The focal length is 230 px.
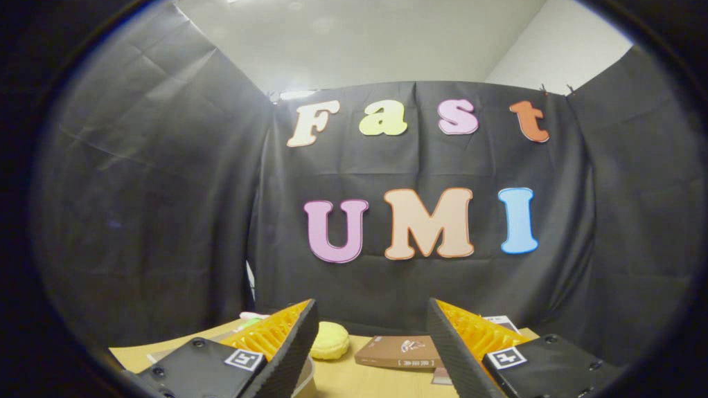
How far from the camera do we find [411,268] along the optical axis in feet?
2.842

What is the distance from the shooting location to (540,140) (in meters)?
0.773

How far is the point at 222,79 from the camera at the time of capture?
85.8 cm

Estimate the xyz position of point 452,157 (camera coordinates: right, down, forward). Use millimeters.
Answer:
(426, -217, 917)

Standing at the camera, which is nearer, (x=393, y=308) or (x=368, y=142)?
(x=393, y=308)

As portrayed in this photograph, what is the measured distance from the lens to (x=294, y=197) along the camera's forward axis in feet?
3.747

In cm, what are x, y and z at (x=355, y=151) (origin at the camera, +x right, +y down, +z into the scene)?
(0.5, -26.7, 108.6)

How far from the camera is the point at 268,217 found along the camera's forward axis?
1.119 meters

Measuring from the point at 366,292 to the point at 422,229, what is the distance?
1.304ft

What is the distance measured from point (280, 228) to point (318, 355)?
0.740 meters

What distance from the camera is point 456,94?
98.2 centimetres

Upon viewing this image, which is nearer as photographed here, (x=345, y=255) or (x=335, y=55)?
(x=345, y=255)

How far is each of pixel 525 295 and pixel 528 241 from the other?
0.266 metres

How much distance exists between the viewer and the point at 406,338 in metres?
0.571

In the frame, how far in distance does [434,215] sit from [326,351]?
699 millimetres

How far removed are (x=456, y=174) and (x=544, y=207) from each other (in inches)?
17.18

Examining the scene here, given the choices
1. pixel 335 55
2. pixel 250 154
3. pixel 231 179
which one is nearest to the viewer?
pixel 231 179

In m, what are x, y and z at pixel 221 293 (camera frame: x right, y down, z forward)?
(-0.625, 0.474, 0.826)

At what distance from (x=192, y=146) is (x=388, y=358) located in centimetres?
111.4

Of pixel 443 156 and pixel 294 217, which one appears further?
pixel 294 217

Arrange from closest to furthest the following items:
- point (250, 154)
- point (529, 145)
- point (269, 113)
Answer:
point (529, 145), point (250, 154), point (269, 113)

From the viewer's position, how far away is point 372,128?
1082mm

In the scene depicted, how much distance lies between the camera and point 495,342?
70mm
